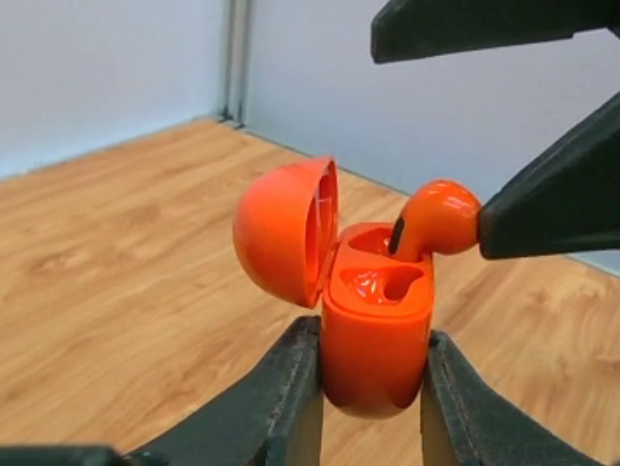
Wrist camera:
camera range to the case lid @ column 287, row 230 (meters): 0.116
lens-to-orange earbud @ column 436, row 218 distance (meters): 0.128
the orange charging case @ column 375, row 336 distance from viewpoint (meters): 0.113
farther object (point column 226, row 411 | point column 98, row 40): point column 98, row 40
farther from lens, point column 277, row 395 or point column 457, row 13: point column 457, row 13
point column 551, row 449 range from camera (meters): 0.077
estimated 3D distance, point column 270, row 402 to the orange charging case @ column 375, row 336 (meters): 0.024
real distance the orange earbud @ column 436, row 218 to point column 478, row 59 (meters): 0.707
